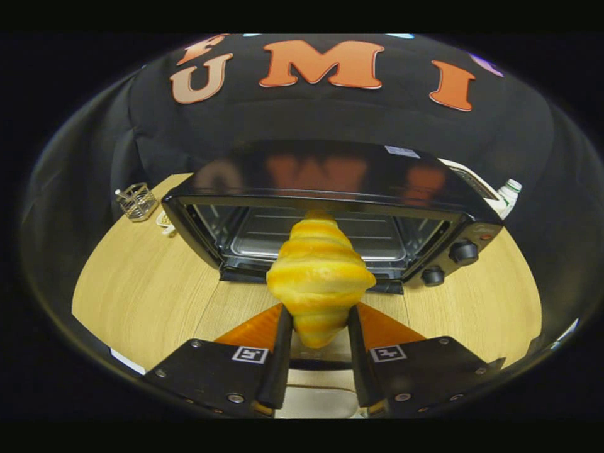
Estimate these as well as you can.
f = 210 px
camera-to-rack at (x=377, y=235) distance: 31 cm.
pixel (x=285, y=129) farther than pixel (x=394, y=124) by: 11 cm.
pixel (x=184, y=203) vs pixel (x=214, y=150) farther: Pixel (x=214, y=150).
